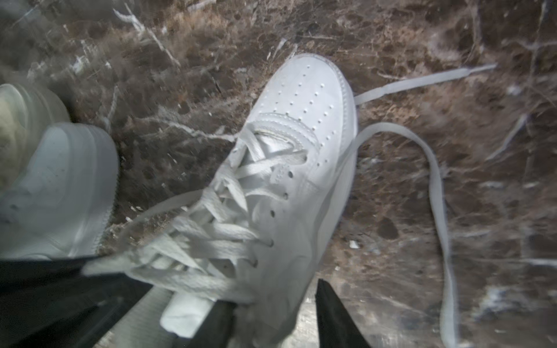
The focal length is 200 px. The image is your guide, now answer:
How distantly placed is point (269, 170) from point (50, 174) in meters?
0.238

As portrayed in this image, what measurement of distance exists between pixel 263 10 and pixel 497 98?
0.237 metres

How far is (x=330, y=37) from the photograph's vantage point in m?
0.200

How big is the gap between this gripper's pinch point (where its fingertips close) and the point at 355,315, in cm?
10.9

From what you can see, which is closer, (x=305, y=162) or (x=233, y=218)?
(x=233, y=218)

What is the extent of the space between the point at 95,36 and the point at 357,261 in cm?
45.6

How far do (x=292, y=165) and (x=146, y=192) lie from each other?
0.202 m

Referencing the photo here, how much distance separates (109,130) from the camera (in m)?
0.265

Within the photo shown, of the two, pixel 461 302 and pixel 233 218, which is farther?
pixel 461 302

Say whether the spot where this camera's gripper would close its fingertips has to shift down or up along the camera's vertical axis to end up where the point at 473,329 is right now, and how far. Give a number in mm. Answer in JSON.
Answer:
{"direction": "down", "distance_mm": 51}

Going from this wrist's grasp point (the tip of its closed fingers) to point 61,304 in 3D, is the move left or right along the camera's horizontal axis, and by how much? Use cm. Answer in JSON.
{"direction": "left", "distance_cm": 8.4}

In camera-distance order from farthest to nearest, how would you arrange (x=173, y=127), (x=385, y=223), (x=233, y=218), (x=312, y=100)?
(x=173, y=127), (x=385, y=223), (x=312, y=100), (x=233, y=218)

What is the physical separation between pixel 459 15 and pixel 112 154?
387 mm

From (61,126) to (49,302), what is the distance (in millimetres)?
229

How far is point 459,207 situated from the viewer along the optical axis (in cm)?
15.3

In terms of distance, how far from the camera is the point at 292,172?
12.0cm

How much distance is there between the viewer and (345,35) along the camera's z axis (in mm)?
196

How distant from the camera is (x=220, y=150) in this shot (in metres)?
0.216

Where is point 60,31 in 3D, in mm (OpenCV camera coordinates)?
(-356, -228, 323)

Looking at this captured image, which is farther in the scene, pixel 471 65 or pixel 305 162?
pixel 471 65

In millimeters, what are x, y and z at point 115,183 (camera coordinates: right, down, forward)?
(-200, 5, 244)

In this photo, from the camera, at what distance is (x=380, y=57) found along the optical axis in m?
0.184

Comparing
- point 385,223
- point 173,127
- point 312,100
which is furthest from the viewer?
point 173,127

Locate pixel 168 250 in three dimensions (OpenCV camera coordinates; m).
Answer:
(-0.046, 0.029, 0.083)

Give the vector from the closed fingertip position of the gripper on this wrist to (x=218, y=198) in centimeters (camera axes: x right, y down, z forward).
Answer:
(-2.9, -4.2, 0.1)

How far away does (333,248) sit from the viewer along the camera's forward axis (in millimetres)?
173

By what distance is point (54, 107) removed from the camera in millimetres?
268
